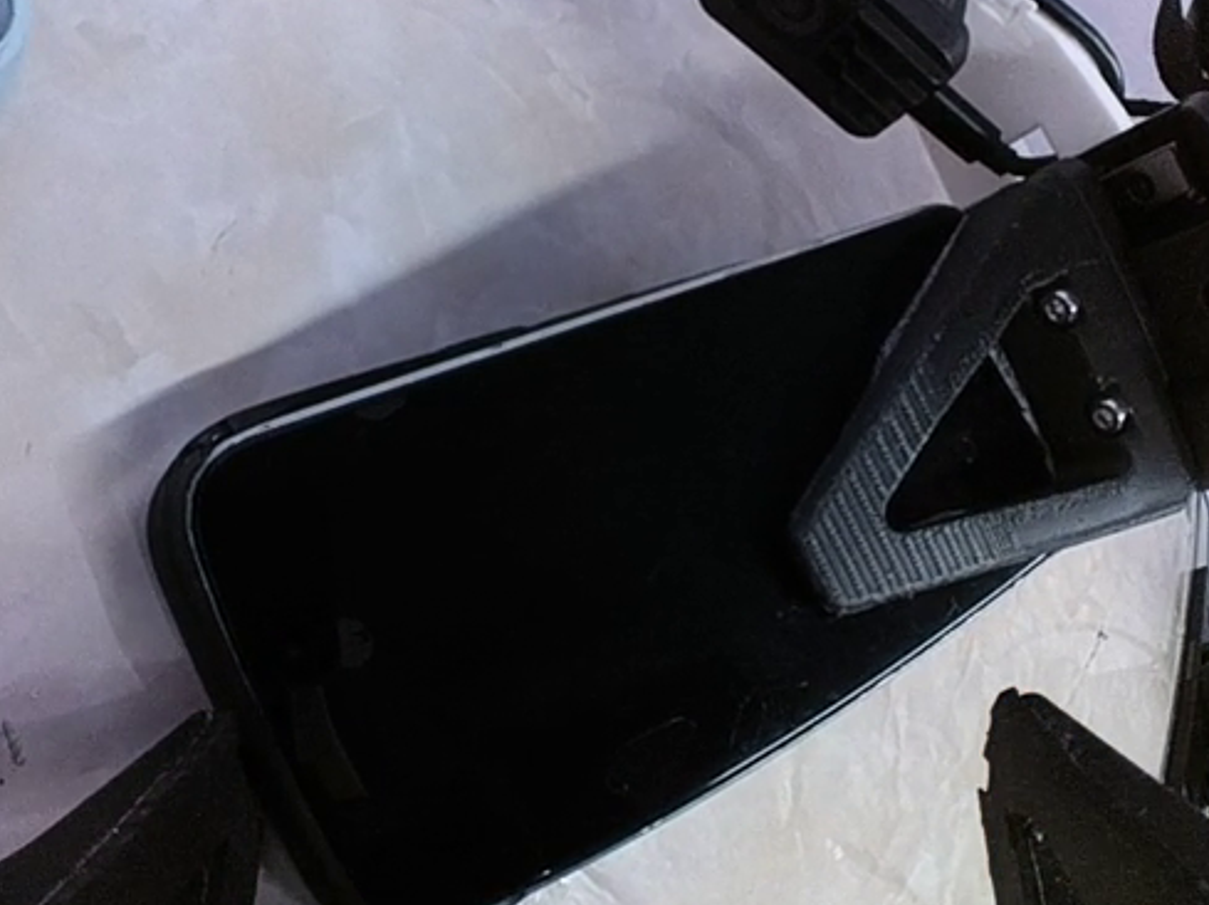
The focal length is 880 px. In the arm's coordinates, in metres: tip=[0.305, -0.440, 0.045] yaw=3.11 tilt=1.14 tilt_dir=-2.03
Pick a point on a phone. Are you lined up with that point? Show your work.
Phone: at (530, 651)
Where the gripper would land if lowered vertically: (559, 764)
Offset right in the image ≈ -0.005 m
Offset up in the image ≈ 0.015 m
Image right, in the arm's axes = (cos(yaw), sin(yaw)) = (cos(3.11), sin(3.11)) = (-1.000, 0.032)
Image up, in the arm's axes = (-sin(yaw), cos(yaw)) = (-0.032, -1.000)
Move = offset right · image right + offset up · image up = -0.005 · (-1.000, 0.032) + 0.015 · (-0.032, -1.000) = (0.005, -0.015) m
Target = tip + move = (0.305, -0.440) + (0.005, -0.015) = (0.310, -0.455) m
Distance to move = √(0.005² + (-0.015)²) = 0.016 m
Lined up (within 0.02 m)? 0.016 < 0.02, so yes
